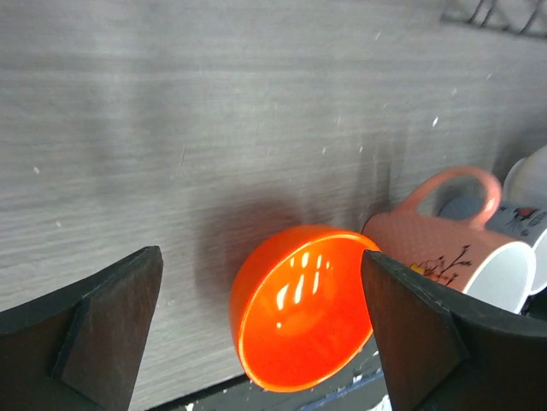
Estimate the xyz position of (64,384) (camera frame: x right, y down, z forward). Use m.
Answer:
(-0.044, 0.037, 0.076)

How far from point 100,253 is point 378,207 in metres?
0.213

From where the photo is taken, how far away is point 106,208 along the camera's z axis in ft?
0.661

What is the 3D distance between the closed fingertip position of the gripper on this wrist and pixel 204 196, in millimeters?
91

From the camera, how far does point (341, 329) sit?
261 millimetres

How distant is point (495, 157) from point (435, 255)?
0.194m

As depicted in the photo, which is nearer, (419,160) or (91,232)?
(91,232)

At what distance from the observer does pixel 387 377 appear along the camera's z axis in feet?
0.384

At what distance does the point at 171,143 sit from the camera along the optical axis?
208 millimetres

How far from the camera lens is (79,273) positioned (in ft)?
0.675

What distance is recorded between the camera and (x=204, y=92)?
8.19 inches

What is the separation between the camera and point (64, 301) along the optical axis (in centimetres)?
8.5

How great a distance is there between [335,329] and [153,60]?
208 mm

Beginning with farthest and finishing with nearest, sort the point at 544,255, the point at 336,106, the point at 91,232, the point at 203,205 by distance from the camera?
the point at 544,255 > the point at 336,106 > the point at 203,205 > the point at 91,232

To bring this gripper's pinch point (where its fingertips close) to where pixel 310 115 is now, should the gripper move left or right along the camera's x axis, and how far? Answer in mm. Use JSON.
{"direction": "right", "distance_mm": 31}

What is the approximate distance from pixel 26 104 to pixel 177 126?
0.237 feet

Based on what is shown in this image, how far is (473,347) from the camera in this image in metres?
0.070

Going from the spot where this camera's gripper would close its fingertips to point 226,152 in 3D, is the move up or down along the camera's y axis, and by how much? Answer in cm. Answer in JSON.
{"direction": "up", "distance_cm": 5.1}

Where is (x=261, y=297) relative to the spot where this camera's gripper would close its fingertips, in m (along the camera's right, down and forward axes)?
(-0.002, 0.042, 0.095)

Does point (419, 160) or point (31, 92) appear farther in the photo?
point (419, 160)

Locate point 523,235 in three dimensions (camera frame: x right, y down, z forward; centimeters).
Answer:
(19.0, 2.2, 28.1)

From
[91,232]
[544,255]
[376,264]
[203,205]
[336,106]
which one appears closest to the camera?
[376,264]

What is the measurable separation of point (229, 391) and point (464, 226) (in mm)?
214

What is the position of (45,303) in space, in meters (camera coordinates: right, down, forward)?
(-0.053, 0.023, 0.085)

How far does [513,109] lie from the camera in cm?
35.9

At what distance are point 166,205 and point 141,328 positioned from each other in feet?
0.348

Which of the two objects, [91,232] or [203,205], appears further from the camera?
[203,205]
